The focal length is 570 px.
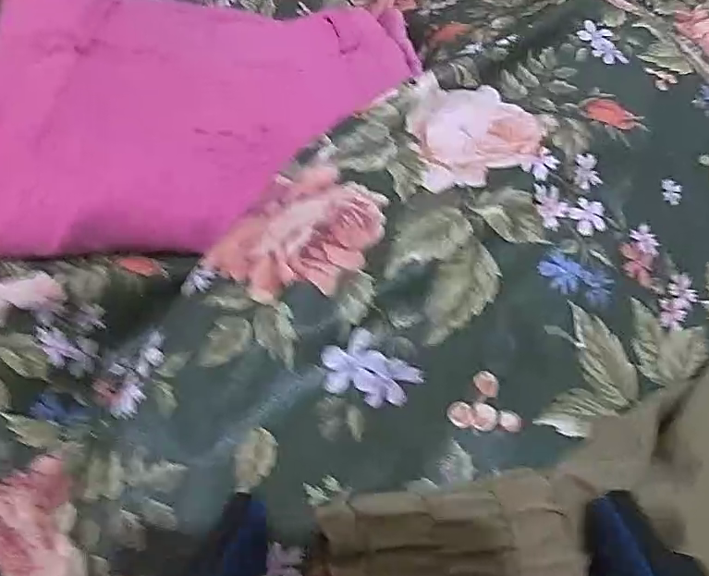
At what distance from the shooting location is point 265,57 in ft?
1.015

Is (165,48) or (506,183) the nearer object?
(506,183)

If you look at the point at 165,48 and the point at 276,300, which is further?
the point at 165,48

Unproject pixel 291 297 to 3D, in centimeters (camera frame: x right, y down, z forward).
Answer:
(-1.9, 0.3, 16.9)

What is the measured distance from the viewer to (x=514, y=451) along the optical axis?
14.0cm

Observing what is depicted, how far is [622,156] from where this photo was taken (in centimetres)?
19.8

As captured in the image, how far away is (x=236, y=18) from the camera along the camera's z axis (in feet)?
1.069

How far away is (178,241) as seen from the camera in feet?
0.825

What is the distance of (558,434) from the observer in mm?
144

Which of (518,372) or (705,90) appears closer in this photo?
(518,372)

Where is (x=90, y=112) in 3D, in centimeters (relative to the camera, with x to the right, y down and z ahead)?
(-13.4, -9.0, 25.5)

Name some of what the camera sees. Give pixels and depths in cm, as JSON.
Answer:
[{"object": "folded pink garment", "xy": [152, 132], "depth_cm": 26.3}, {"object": "floral bedspread", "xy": [522, 206], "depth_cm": 18.5}]

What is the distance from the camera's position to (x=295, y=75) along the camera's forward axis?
0.998ft

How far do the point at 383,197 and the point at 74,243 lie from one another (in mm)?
144

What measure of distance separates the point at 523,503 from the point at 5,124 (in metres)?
0.285

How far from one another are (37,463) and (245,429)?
4.03 inches

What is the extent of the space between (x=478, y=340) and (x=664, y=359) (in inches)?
2.70

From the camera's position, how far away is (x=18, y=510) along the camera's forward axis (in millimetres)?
170
